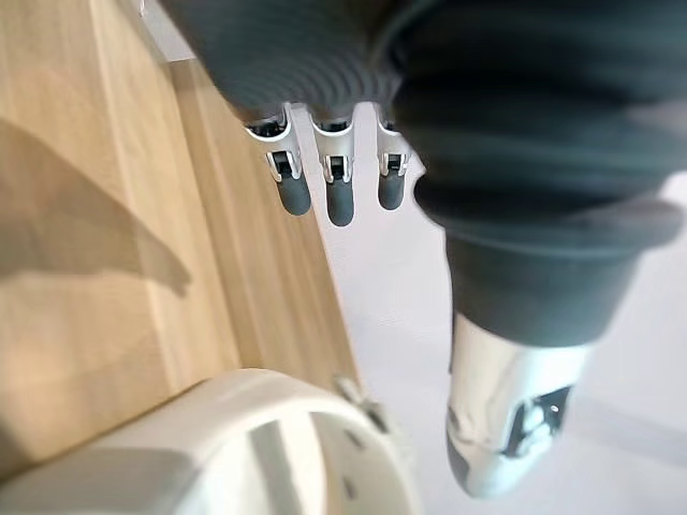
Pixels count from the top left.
Query: Would you say the spot at pixel (178, 89) is behind the spot at pixel (585, 330), depth-wise, from the camera's view? (Y/N)
Result: Y
Query: Please compare the spot at pixel (380, 439) and the spot at pixel (79, 409) and say which is nearer to the camera. Reply in plain English.
Result: The closer one is the spot at pixel (79, 409).
Query: The spot at pixel (458, 279) is further than the spot at pixel (498, 90) by how much? No need to be exact. Reply in plain English.
Result: The gap is 3 cm.
Query: what is distance of the spot at pixel (245, 294) to the camera
No need to be exact. Reply in plain English.
Result: Maybe 19 cm.
Query: Please estimate how far the spot at pixel (245, 294) lies from the spot at pixel (380, 439). No need to be exact. Reply in plain English.
Result: approx 12 cm
Query: What is the direct line distance between the spot at pixel (178, 89) and the spot at pixel (585, 330)? No need to be exact. Reply in plain English.
Result: Straight line: 24 cm.
